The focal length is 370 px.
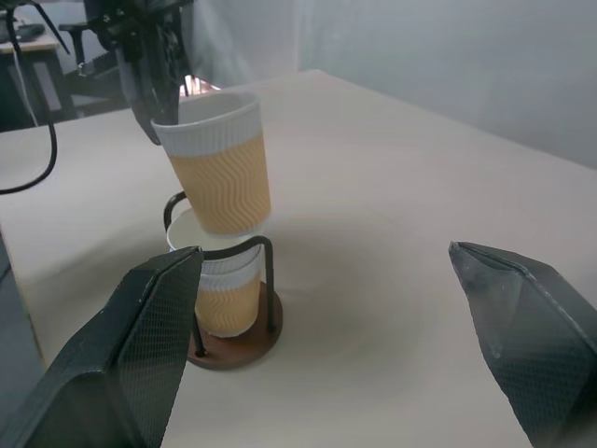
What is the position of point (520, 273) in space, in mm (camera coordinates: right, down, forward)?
(45, 10, 73)

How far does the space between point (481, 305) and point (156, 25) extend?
0.822 ft

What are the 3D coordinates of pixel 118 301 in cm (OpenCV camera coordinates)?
(-3.3, 1.4, 6.9)

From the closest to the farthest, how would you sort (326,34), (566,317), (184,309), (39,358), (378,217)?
(566,317)
(184,309)
(39,358)
(378,217)
(326,34)

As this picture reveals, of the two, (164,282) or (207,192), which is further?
(207,192)

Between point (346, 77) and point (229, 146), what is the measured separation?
0.818 m

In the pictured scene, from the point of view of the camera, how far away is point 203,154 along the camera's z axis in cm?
22.9

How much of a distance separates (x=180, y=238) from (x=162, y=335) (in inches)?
7.97

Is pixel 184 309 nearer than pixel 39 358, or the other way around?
pixel 184 309

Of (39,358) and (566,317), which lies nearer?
(566,317)

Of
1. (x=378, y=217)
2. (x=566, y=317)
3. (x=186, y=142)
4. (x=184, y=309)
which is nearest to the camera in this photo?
(x=566, y=317)

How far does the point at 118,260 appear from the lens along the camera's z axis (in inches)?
16.08

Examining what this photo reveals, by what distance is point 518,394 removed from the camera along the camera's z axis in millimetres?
73

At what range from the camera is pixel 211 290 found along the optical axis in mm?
280

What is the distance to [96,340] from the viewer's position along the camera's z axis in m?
0.061

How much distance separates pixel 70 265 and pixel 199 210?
0.771 ft

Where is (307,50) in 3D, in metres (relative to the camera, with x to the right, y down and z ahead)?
(0.035, -0.481, 1.011)

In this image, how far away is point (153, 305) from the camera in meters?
0.070

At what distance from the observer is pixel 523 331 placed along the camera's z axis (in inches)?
2.81

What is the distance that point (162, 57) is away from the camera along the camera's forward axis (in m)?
0.243

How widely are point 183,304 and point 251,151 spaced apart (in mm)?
172

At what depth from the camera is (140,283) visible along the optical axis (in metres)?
0.073

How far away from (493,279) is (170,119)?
0.235 meters
